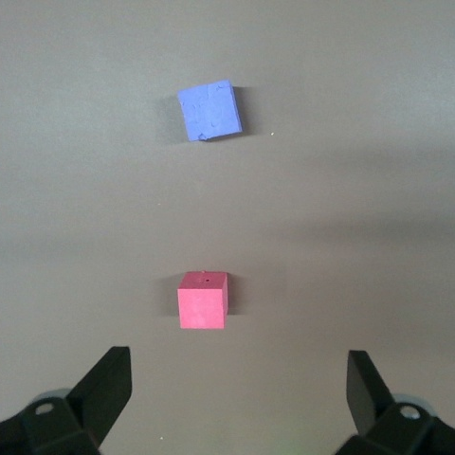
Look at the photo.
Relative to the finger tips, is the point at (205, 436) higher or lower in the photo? Lower.
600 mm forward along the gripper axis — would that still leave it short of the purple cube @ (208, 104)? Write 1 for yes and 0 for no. 0
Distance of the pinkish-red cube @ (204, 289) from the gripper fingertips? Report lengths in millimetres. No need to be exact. 329 mm.
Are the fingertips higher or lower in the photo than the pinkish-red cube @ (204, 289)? Lower.
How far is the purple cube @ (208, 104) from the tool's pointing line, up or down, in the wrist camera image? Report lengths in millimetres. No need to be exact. Up: 186 mm.
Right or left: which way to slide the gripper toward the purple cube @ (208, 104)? Left.
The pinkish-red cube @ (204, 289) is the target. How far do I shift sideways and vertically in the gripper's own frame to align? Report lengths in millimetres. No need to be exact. Left: 68 mm; down: 43 mm.
